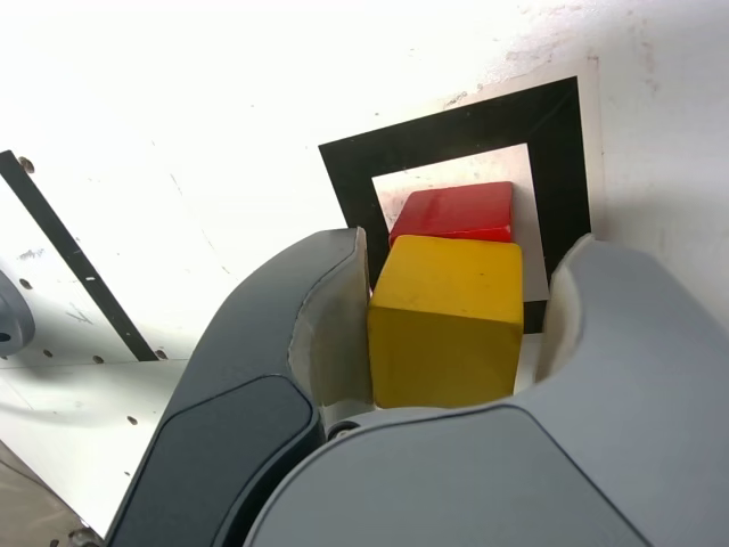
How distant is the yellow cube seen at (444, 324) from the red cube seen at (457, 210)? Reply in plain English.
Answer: Straight line: 5.7 centimetres.
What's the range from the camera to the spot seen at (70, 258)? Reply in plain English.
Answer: Maybe 26.8 centimetres.
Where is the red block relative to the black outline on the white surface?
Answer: The red block is inside the black outline.
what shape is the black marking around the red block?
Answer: a square outline
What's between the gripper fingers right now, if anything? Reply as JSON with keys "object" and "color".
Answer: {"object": "cube", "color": "yellow"}
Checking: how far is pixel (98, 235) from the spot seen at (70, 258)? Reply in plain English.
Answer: Looks like 3.6 centimetres.
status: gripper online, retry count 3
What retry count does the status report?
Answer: 3 retries
